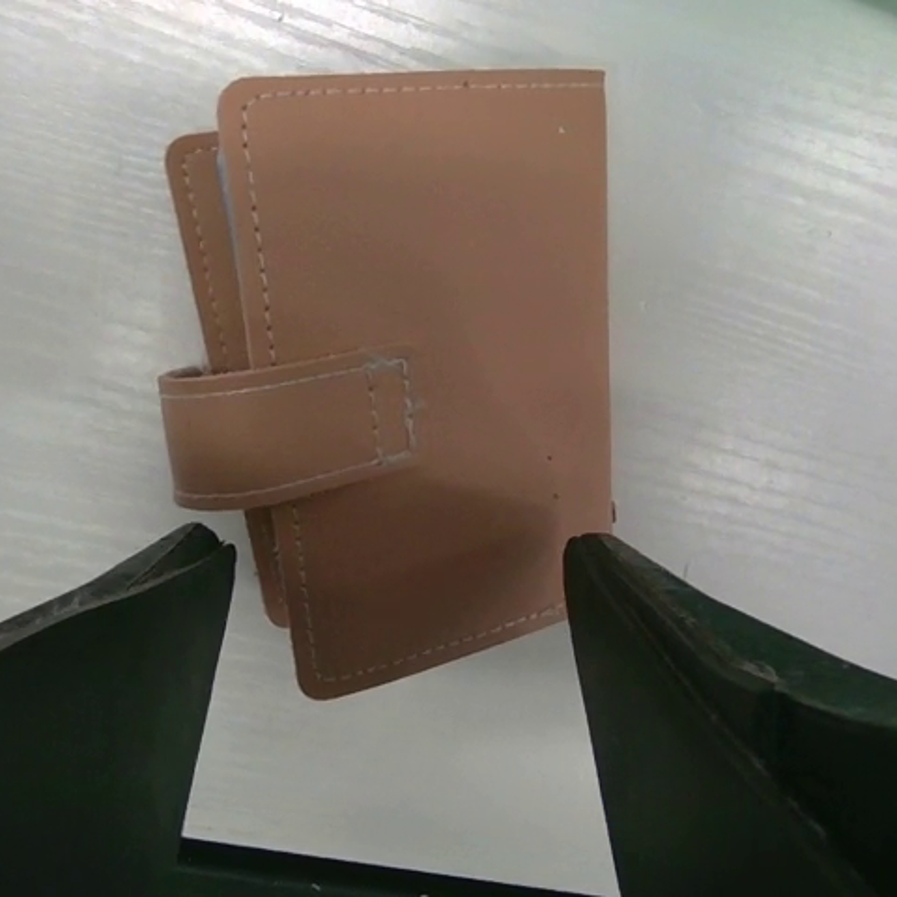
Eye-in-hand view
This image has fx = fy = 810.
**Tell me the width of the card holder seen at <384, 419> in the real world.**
About 8.1 cm.

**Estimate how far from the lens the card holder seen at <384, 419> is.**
About 13.3 cm.

